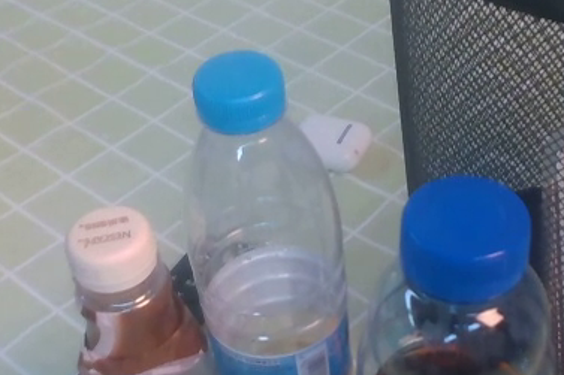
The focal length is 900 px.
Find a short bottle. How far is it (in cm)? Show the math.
Position in the image: (148, 371)
Edge pixels: (81, 374), (206, 343)
Size in the image = sqrt((206 - 81)^2 + (374 - 343)^2) = 129 px
Actual size ≈ 5.1 cm
Depth = focal length * actual size / size in the image = 900 * 5.1 / 129 = 35.6 cm
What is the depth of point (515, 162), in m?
0.354
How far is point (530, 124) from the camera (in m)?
0.336
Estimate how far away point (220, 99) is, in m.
0.306
